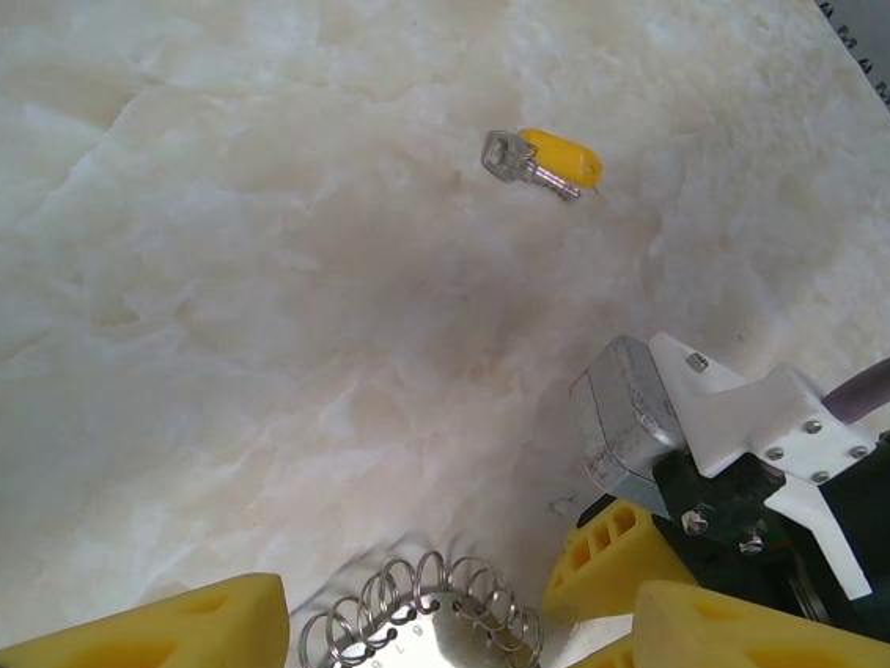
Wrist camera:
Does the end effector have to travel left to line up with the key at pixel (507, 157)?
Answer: No.
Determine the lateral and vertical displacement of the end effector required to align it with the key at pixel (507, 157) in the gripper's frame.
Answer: 0.022 metres to the right; 0.038 metres up.
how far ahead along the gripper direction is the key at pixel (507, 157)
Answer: 0.250 metres.
